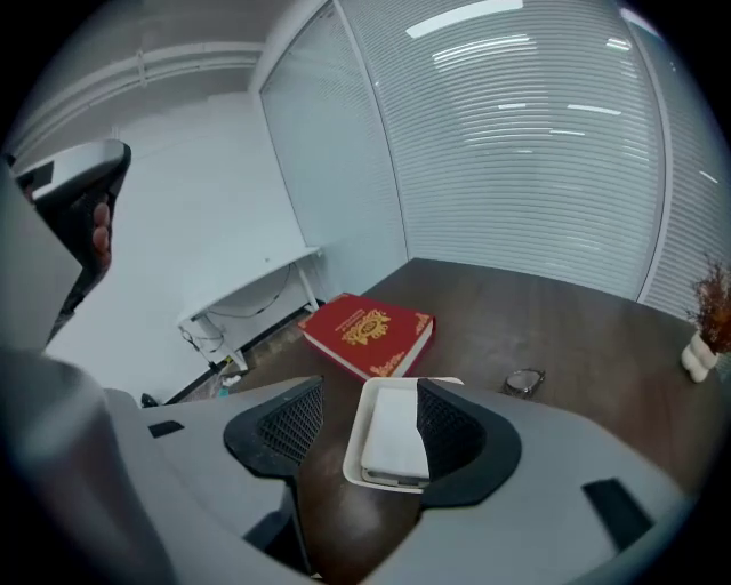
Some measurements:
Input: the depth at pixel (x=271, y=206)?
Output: 130.8 cm
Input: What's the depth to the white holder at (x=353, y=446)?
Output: 15.0 cm
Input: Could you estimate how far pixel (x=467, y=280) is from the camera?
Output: 51.2 cm
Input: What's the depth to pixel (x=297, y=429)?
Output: 8.0 cm
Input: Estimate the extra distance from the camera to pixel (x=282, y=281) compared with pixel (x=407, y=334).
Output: 119.8 cm
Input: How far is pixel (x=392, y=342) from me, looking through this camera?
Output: 29.8 cm
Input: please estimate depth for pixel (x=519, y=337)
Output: 28.1 cm
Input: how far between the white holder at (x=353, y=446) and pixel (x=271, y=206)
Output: 169.1 cm
